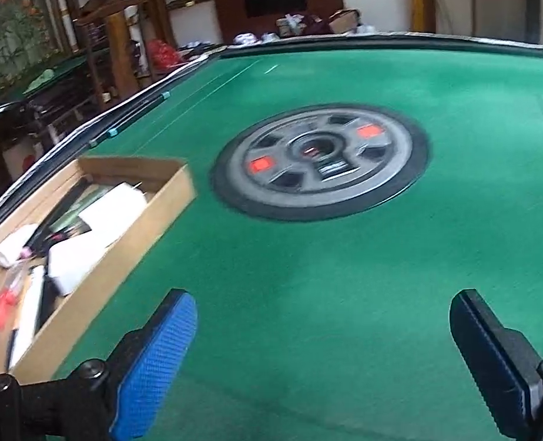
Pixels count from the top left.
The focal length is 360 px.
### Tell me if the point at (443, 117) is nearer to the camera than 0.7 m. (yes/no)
Yes

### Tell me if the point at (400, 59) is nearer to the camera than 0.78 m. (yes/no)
Yes

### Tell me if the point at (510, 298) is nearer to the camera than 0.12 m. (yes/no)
No

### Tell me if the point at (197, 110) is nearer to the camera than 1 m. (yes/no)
Yes

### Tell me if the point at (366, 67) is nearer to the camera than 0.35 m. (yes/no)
No

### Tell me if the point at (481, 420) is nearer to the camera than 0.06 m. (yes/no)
No

